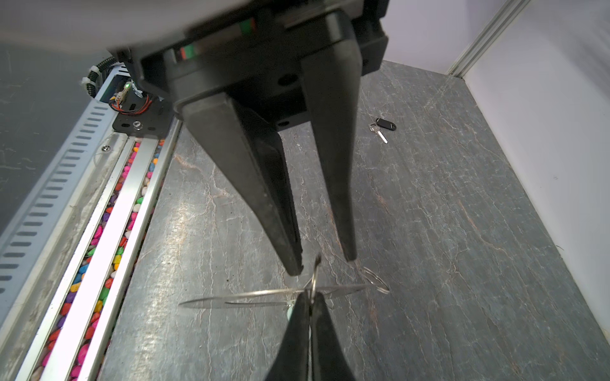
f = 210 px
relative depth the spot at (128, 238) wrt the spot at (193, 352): 4 cm
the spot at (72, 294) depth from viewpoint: 23 cm
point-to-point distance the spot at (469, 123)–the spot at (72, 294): 78 cm
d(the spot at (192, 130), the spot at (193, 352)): 25 cm
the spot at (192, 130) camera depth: 8 cm
